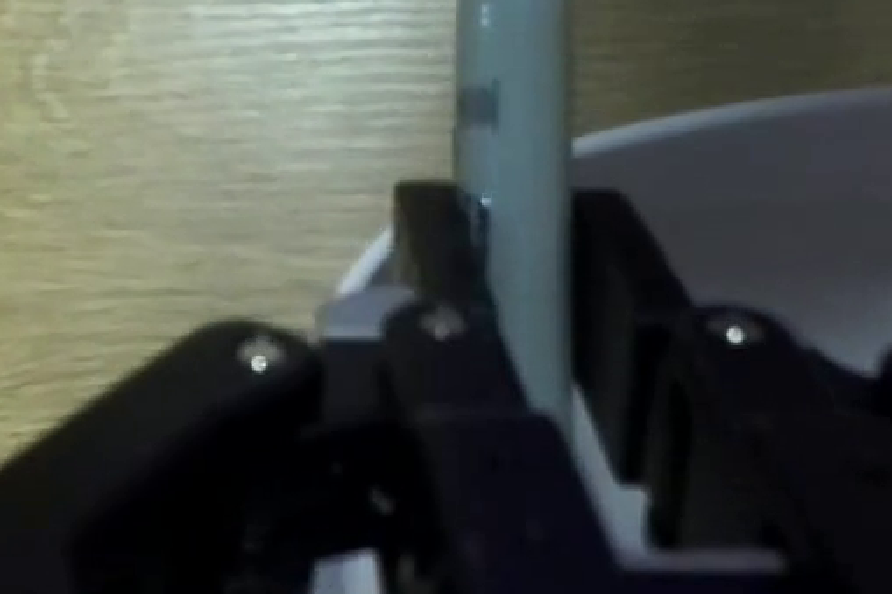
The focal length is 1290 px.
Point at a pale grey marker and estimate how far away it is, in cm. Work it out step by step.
Pixel: (517, 28)
Edges: (454, 162), (568, 160)
Apparent span = √((568 - 454)² + (162 - 160)²) = 114 px
True span ≈ 1.5 cm
Distance from the camera = focal length × true span / apparent span = 1290 × 1.5 / 114 = 17.0 cm
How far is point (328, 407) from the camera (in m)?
0.12
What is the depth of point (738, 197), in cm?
24.2
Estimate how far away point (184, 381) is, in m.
0.12
